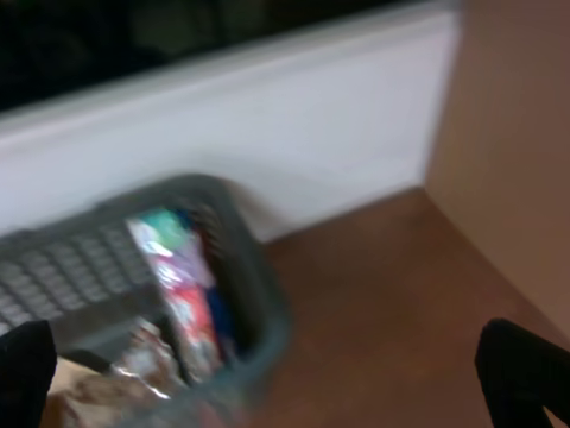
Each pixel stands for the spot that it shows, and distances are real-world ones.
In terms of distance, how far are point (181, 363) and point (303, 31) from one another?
546 millimetres

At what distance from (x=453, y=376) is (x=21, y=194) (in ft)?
2.261

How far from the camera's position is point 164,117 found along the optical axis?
526 mm

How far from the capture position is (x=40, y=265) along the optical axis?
1.699ft

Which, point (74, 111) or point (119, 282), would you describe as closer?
point (74, 111)

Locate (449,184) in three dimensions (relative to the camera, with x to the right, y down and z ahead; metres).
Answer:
(0.329, -0.059, 0.785)

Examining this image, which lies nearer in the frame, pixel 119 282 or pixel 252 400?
pixel 252 400

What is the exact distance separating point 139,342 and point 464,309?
0.552 metres

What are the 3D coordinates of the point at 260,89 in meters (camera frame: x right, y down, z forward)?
(-0.036, -0.181, 0.559)

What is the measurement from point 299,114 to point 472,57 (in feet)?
0.962

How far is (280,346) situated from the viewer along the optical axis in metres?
0.370

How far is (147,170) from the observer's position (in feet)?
1.868

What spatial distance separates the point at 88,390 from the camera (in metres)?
0.570

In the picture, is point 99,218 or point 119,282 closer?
point 99,218

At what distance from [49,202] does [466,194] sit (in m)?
0.715

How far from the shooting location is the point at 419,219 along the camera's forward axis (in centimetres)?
82.1

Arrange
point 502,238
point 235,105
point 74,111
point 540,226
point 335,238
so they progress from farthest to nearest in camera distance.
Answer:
point 335,238, point 502,238, point 540,226, point 235,105, point 74,111

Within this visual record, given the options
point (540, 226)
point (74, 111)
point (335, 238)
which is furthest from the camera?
point (335, 238)

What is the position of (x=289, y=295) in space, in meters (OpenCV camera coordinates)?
(0.007, 0.151, 0.718)

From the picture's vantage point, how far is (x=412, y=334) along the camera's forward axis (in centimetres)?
65.4

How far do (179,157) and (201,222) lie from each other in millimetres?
114

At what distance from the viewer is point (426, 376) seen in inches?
23.98

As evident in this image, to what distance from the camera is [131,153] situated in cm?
54.0
